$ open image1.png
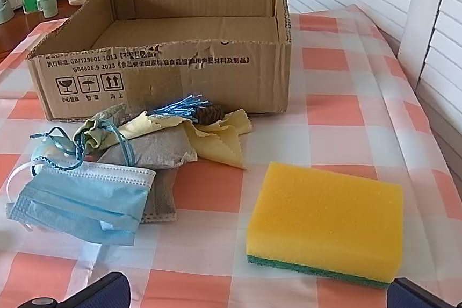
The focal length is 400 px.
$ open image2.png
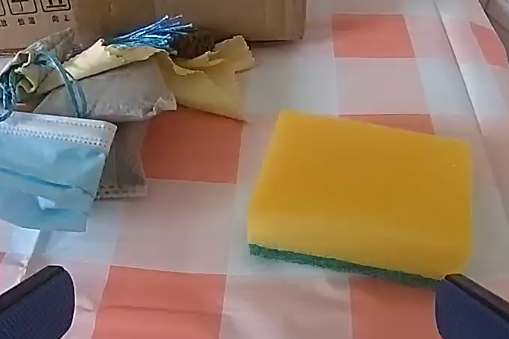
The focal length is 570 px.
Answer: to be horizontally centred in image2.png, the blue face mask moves right.
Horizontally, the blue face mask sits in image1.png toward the left.
